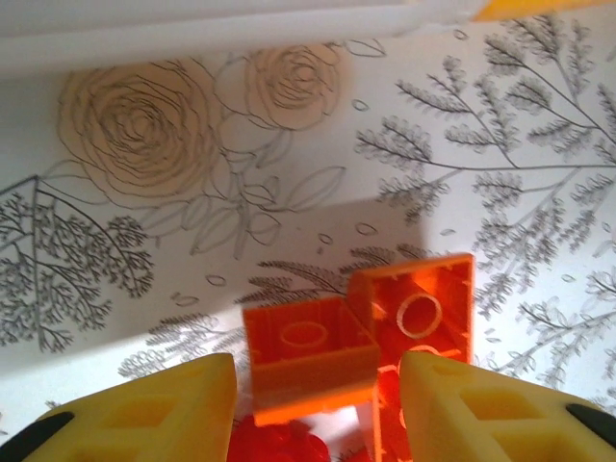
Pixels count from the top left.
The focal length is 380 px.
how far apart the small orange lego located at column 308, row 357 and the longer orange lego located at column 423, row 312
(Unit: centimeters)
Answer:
3.7 cm
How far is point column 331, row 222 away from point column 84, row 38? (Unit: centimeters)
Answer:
7.5 cm
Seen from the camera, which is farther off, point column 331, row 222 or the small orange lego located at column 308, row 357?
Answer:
point column 331, row 222
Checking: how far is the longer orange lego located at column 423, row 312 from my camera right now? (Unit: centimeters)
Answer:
10.5 cm
